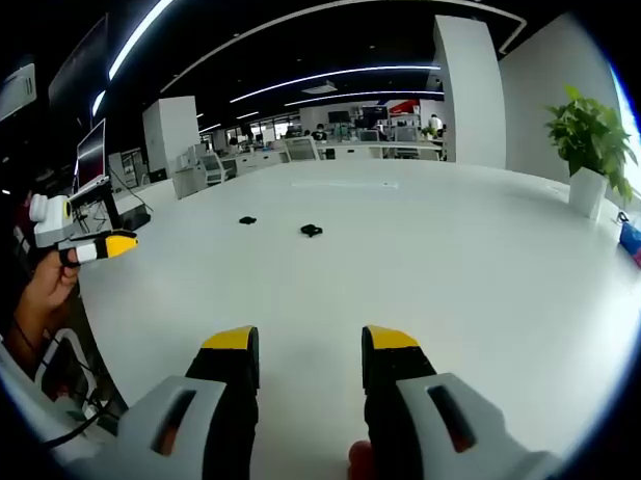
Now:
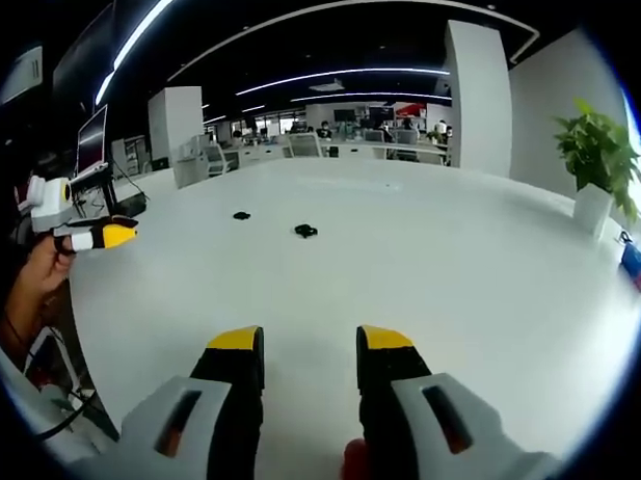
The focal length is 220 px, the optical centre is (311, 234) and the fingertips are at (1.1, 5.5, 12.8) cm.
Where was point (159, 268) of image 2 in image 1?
[164, 276]
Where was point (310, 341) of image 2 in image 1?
[312, 343]
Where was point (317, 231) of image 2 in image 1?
[322, 230]
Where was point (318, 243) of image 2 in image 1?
[322, 243]
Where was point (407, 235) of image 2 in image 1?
[407, 229]
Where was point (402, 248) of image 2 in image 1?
[403, 242]
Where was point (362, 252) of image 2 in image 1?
[364, 248]
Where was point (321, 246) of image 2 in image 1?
[325, 247]
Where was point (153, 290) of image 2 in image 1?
[160, 298]
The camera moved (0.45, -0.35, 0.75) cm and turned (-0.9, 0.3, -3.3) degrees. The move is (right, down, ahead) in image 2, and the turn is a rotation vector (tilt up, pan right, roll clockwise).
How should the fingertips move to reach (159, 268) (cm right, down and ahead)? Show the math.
Same point in image 1: (164, 276)
Lens distortion: too large to triangulate
Depth by eye ≈ 22.9 cm
Right of the camera ≈ -19.3 cm
Down from the camera ≈ 4.4 cm
From the fingertips = (right, down, depth) − fingertips = (-19.3, 4.4, 22.9) − (1.1, 5.5, 12.8) = (-20.4, -1.1, 10.1) cm
Between the fingers? no
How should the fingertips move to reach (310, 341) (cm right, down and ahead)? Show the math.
Same point in image 1: (312, 343)
Lens distortion: small
Corrected for the turn = (312, 343) rotated by (0.9, -0.3, 3.3) degrees = (305, 339)
Parallax in x = 305 − 310 = -5 px, too small to triangulate
Depth by eye ≈ 14.1 cm
Right of the camera ≈ -0.1 cm
Down from the camera ≈ 7.5 cm
From the fingertips = (right, down, depth) − fingertips = (-0.1, 7.5, 14.1) − (1.1, 5.5, 12.8) = (-1.2, 2.0, 1.3) cm
Between the fingers? no
